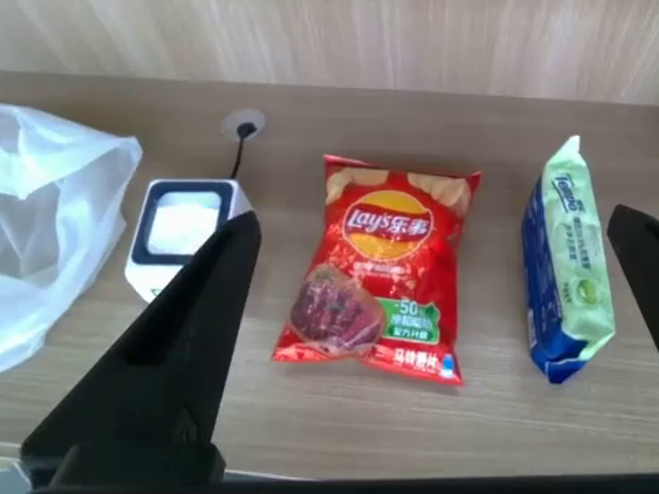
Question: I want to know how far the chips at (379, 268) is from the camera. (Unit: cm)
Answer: ~40.2 centimetres

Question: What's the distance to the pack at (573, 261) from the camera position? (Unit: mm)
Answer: ~360 millimetres

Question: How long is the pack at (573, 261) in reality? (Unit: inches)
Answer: ~8.1 inches

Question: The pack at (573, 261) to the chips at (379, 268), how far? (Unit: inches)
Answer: ~6.4 inches

